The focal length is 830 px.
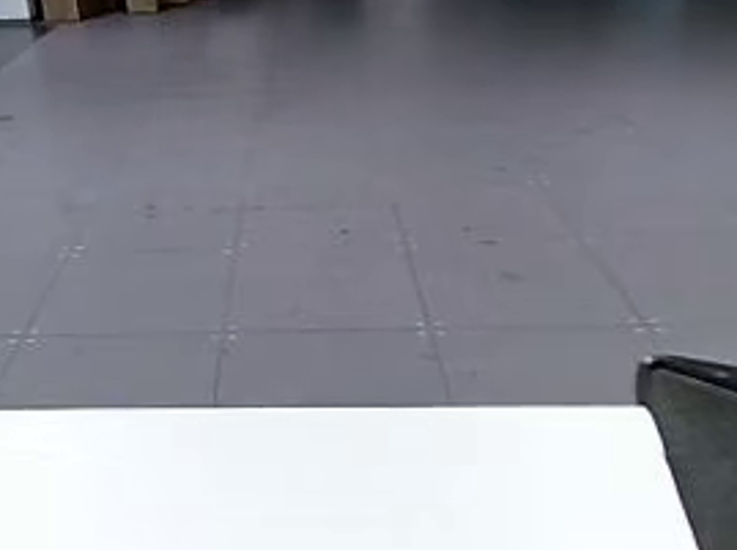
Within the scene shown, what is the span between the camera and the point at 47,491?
42.1 centimetres

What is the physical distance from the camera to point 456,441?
1.519 ft

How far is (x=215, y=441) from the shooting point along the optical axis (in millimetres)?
461

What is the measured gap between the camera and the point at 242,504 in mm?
414

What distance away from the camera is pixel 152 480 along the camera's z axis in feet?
1.409

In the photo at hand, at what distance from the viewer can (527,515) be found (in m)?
0.409

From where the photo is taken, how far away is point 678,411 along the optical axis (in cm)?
9.2
